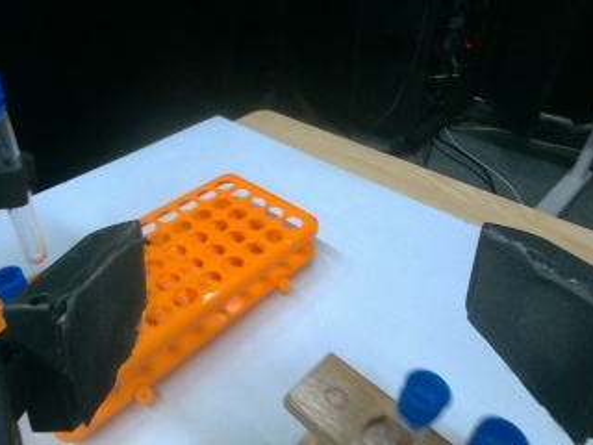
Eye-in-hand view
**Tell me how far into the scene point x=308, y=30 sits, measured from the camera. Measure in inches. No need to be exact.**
Around 58in

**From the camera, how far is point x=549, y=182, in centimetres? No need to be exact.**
Around 160cm

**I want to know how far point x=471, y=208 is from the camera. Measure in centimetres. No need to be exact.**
Around 47cm

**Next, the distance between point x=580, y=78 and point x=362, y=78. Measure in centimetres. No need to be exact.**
Around 101cm

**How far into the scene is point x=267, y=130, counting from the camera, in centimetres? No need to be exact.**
Around 63cm

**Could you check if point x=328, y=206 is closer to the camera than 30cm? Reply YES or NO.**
NO

